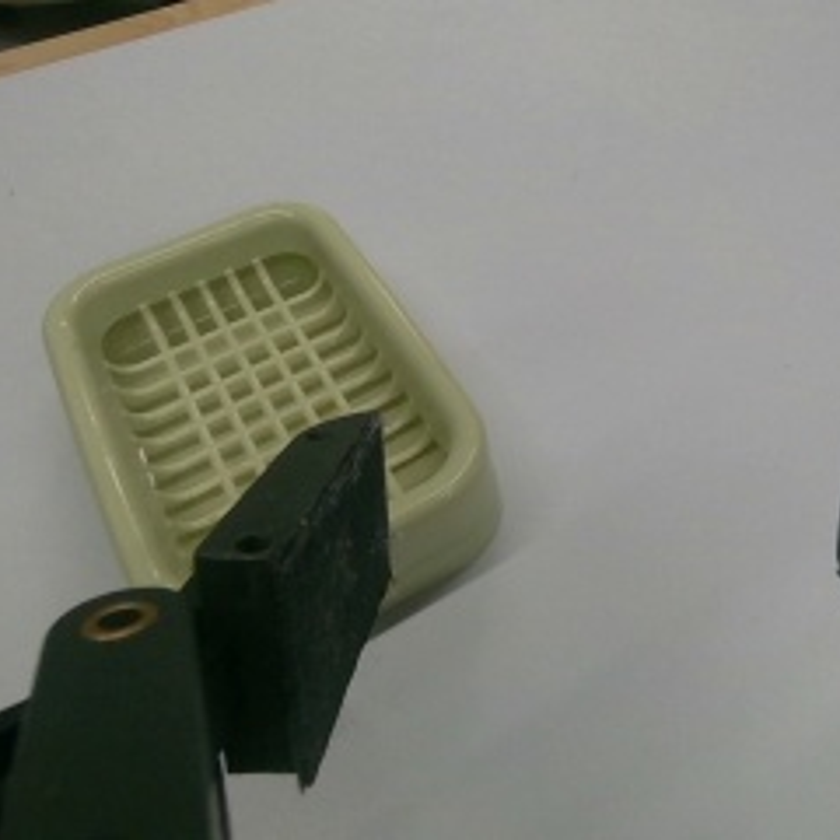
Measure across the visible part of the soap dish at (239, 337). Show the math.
Real size ~ 8.3 cm
Opposite edges: (95, 491), (440, 364)
Size in the image = sqrt((440 - 95)**2 + (491 - 364)**2) = 368 px
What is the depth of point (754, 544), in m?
0.194
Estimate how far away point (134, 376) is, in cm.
21.0
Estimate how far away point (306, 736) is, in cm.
7.2
